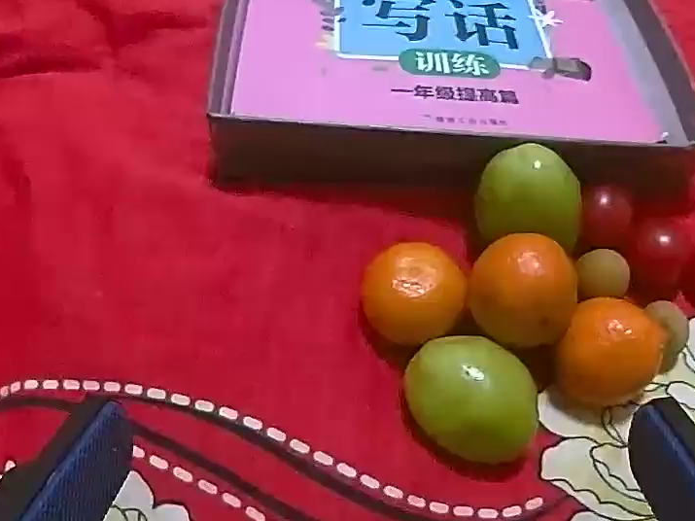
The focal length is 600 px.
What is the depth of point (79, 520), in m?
0.083
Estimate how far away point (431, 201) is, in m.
0.253
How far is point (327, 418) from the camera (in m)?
0.202
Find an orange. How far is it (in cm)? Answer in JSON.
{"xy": [525, 277], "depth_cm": 20.4}
